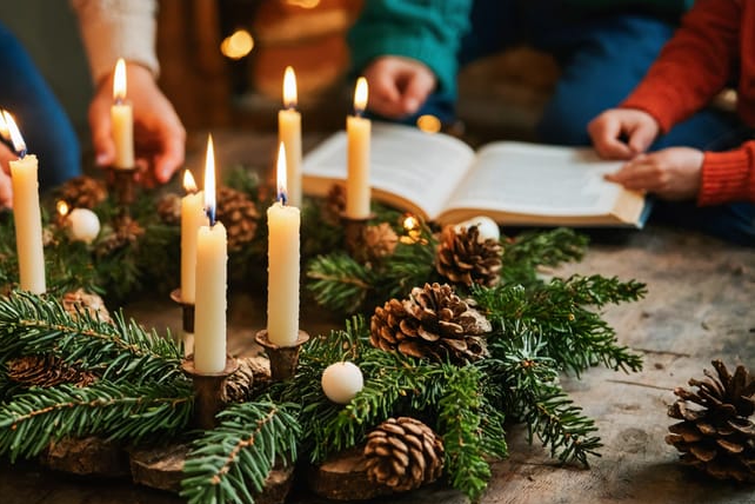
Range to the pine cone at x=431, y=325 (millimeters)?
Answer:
Maybe 1136 millimeters.
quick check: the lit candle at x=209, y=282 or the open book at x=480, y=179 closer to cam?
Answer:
The lit candle, it seems.
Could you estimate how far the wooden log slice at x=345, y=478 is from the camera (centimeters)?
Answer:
Roughly 107.0 centimeters from the viewpoint.
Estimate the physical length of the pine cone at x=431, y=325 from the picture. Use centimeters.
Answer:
I'd put the pine cone at x=431, y=325 at 8.2 centimeters.
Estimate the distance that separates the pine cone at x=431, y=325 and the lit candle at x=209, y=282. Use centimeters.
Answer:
~18.8 centimeters
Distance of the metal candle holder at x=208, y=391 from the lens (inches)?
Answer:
Around 42.1 inches.
